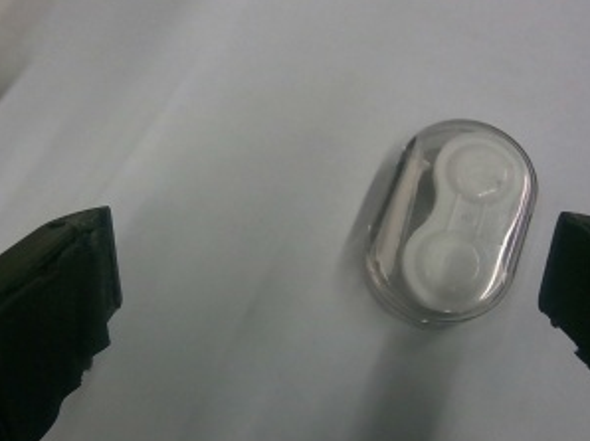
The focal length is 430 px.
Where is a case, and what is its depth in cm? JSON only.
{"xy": [448, 232], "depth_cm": 11.9}
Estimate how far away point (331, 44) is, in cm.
16.8
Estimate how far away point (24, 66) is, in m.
0.174
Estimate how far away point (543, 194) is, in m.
0.140
